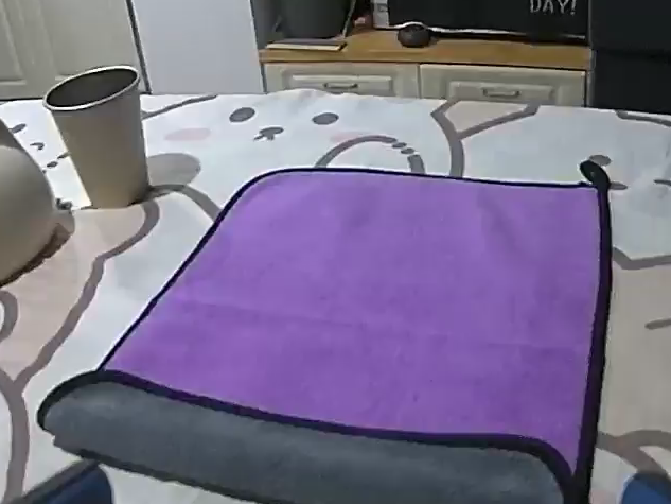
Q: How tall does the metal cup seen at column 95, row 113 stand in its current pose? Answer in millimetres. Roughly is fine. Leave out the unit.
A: 101
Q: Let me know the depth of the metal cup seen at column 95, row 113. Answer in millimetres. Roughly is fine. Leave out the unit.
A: 582
